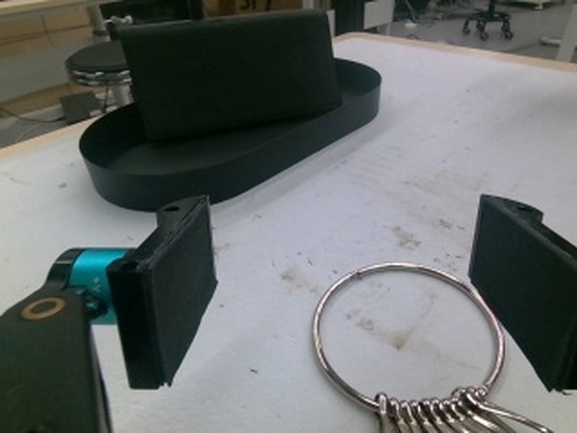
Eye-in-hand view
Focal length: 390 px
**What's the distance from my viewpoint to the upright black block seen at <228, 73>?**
Approx. 356 millimetres.

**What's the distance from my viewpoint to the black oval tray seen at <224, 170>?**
Approx. 269 millimetres.

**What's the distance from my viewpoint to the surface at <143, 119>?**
Approx. 346 millimetres.

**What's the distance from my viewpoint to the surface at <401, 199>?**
Approx. 270 millimetres.

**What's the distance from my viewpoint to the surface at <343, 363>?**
Approx. 173 millimetres.

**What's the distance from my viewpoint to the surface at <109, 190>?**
Approx. 278 millimetres.

